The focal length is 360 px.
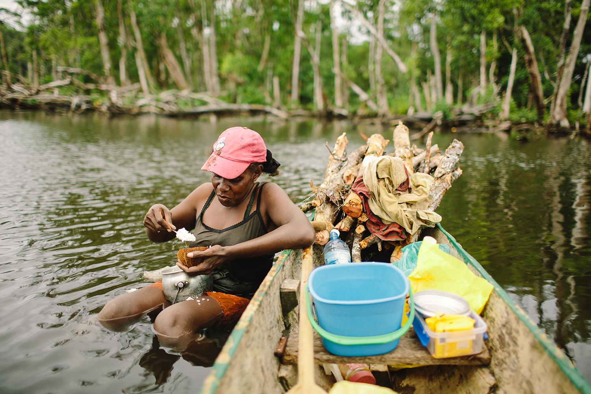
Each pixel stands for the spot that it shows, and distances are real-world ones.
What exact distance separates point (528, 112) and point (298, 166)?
55.6 feet

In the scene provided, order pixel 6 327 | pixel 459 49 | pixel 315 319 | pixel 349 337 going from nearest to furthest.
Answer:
pixel 349 337, pixel 315 319, pixel 6 327, pixel 459 49

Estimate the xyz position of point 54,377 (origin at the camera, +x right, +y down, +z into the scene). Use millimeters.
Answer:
(-1599, 1194, 2408)

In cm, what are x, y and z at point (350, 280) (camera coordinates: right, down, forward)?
(33, 49, 214)

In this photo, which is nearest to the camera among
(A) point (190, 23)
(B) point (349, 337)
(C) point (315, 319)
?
(B) point (349, 337)

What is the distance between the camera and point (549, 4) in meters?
18.0

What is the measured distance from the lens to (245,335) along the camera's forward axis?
5.30 ft

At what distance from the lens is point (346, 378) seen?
216 cm

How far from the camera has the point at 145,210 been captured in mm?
6117

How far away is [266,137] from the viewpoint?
16969 mm

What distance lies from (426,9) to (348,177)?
24.1m

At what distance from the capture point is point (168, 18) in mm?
30531

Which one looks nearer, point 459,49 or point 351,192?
point 351,192

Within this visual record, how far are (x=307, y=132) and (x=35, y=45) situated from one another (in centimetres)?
2981

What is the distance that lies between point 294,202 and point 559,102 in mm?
16296

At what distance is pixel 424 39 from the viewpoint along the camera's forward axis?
112 ft

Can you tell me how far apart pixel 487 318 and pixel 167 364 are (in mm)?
2097

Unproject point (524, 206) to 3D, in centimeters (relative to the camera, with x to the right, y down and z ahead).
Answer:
(405, 17, 642)

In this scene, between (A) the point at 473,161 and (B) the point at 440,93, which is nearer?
(A) the point at 473,161

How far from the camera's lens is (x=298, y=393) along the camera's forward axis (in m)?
1.48

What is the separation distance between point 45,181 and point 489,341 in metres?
8.61

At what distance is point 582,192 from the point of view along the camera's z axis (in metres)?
7.20

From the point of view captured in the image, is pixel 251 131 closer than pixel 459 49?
Yes
